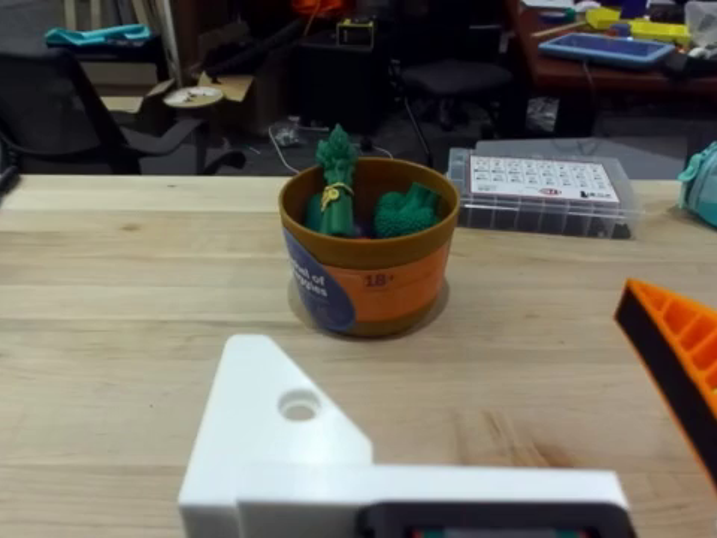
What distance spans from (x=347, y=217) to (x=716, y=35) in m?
1.689

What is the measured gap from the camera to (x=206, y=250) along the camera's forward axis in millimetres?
540

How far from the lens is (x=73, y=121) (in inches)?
52.44

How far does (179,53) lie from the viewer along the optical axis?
2.933 meters

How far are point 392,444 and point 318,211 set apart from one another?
19.1 cm

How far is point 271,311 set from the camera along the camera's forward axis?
1.511ft

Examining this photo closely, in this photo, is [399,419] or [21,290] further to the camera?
[21,290]

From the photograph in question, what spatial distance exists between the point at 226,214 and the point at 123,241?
0.108m

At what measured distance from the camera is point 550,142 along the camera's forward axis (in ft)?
5.094

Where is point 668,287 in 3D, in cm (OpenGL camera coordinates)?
(27.9, -1.7, -48.6)

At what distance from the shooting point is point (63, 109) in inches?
51.92

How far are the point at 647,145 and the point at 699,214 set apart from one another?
48.25 inches

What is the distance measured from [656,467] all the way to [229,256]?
391mm

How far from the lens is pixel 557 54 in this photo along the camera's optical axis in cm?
149.2

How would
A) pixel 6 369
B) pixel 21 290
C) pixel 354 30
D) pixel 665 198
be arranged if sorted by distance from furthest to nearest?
pixel 354 30 > pixel 665 198 > pixel 21 290 > pixel 6 369

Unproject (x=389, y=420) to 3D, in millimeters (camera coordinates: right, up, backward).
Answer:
(21, -102, -366)

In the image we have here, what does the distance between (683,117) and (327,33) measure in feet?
6.021

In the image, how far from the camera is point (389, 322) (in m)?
0.418

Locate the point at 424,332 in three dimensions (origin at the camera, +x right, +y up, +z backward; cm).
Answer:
(5.4, -5.1, -43.9)

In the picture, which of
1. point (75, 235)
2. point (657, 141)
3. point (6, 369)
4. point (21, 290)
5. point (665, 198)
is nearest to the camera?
point (6, 369)

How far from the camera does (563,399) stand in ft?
1.247

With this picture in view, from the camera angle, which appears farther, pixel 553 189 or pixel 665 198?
pixel 665 198
